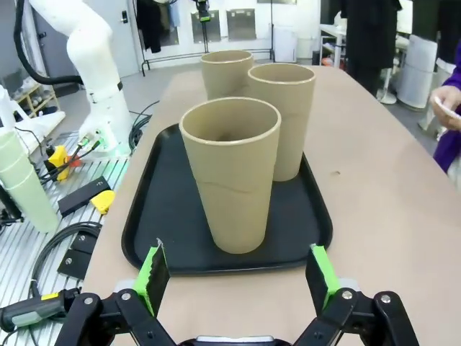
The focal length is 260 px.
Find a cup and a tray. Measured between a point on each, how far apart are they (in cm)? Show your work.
Cup: pixel (229, 133), depth ≈ 26.8 cm
Tray: pixel (167, 213), depth ≈ 35.0 cm
Difference across the image ≈ 12.8 cm
Depth difference = 35.0 − 26.8 = 8.2 cm
Distance = √(difference across the image² + depth difference²) = √(12.8² + 8.2²) = 15.2 cm
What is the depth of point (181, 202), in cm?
36.3
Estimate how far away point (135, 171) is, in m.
0.429
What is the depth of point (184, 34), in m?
3.455
